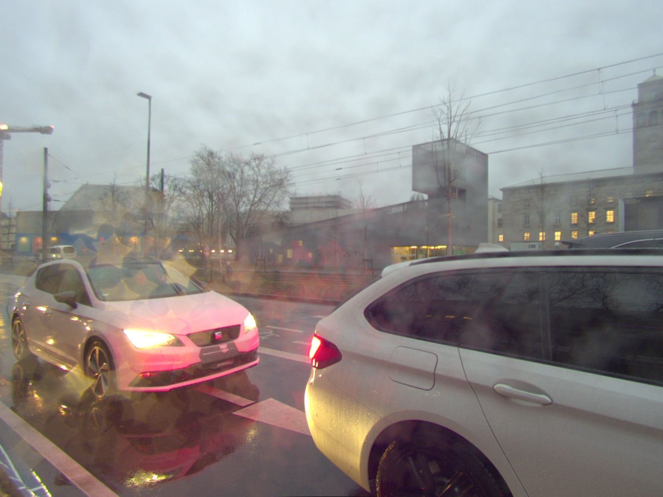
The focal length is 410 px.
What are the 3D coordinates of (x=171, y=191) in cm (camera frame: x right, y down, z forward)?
(-2488, -862, 6438)

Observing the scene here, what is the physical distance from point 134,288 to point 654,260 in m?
5.98

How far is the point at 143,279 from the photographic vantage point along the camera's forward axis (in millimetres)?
6061

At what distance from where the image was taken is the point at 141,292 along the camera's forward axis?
5962 mm

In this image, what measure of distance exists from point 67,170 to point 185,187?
3126 cm

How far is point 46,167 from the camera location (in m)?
33.7

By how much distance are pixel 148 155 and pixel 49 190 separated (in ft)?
64.9

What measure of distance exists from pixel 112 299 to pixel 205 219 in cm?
5600

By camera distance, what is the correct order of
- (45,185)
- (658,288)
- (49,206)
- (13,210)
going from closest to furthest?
1. (658,288)
2. (49,206)
3. (45,185)
4. (13,210)

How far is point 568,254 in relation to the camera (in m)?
1.84

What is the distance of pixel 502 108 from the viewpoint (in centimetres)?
190

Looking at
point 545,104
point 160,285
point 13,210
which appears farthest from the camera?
point 13,210

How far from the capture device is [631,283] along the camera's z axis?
5.59ft

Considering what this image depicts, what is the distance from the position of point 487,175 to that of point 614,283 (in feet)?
168

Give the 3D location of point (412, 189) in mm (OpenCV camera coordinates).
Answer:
(8835, -6230, 45265)

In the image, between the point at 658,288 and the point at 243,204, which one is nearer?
the point at 658,288

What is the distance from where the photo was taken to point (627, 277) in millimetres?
1688

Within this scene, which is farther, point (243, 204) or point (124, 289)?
point (243, 204)

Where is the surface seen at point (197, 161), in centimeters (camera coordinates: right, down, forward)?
(-2380, -1492, 7304)

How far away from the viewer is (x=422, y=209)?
4434 centimetres

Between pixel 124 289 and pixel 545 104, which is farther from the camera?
pixel 124 289

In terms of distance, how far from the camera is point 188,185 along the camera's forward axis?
6309 centimetres

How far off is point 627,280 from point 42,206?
35.5 meters
